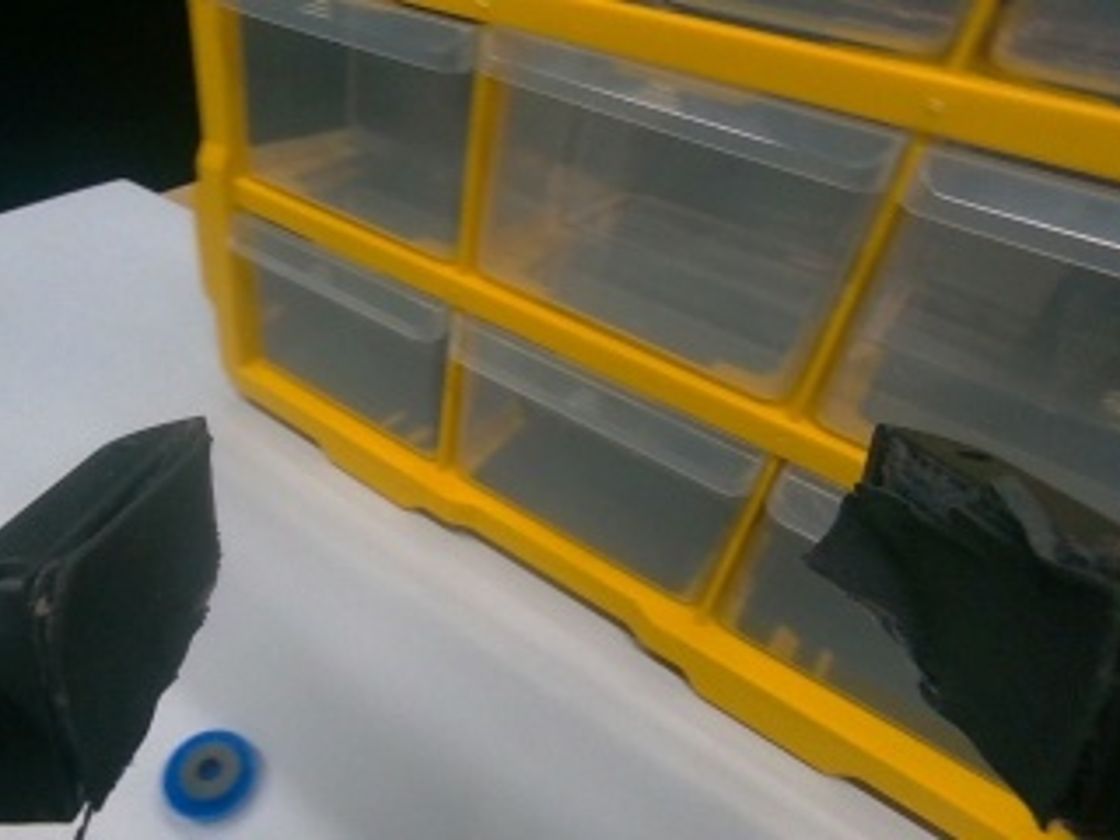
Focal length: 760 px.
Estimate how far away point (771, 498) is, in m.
0.228
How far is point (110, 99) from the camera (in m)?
0.662
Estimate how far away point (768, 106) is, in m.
0.183
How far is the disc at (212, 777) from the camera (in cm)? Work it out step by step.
Physical span: about 3.0 cm
Edge pixels: (162, 777), (257, 777)
Apparent span = 257 - 162 = 95 px
Depth = focal length * physical span / apparent span = 760 * 3.0 / 95 = 24.0 cm
